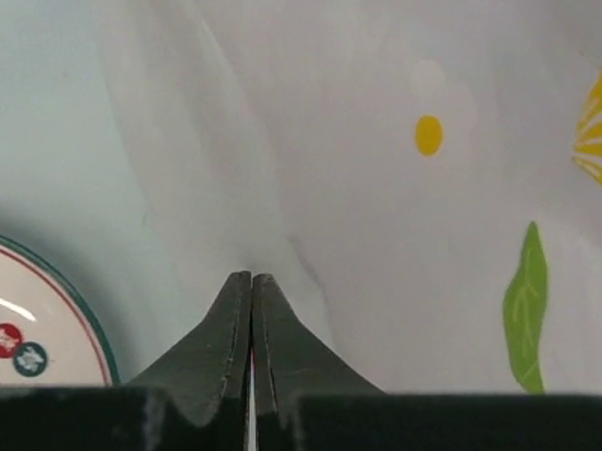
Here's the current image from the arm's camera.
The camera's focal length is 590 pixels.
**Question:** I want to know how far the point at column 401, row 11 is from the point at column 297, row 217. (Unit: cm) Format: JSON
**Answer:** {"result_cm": 12.9}

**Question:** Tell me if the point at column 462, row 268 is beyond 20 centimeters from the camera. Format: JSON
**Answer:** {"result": true}

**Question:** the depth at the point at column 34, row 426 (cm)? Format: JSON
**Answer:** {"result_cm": 3.1}

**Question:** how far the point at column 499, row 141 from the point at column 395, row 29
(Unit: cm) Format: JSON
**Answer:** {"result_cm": 8.6}

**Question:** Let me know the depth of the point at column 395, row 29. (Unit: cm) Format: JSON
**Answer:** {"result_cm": 32.9}

